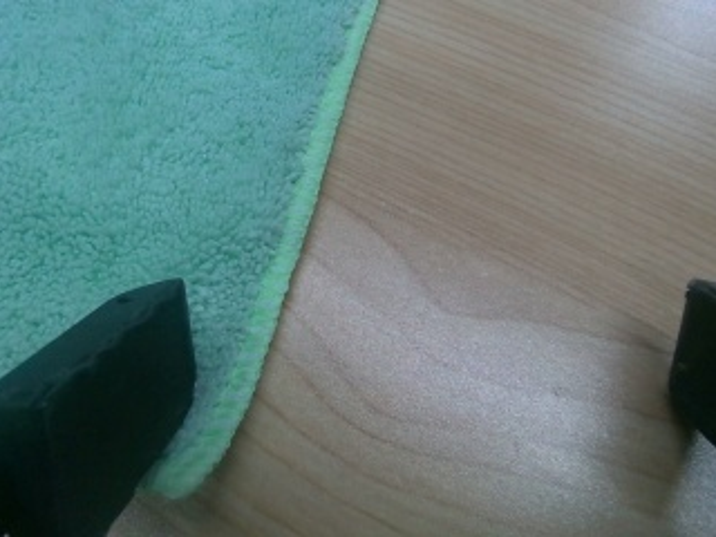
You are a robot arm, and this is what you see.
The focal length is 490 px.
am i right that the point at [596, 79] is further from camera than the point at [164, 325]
yes
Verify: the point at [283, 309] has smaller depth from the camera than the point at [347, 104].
yes
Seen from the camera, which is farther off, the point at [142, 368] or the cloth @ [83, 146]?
the cloth @ [83, 146]
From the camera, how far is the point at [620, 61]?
roughly 127 millimetres
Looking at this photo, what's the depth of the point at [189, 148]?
roughly 108 millimetres
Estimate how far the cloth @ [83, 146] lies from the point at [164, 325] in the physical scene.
roughly 58 millimetres
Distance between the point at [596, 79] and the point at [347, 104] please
roughly 66 millimetres
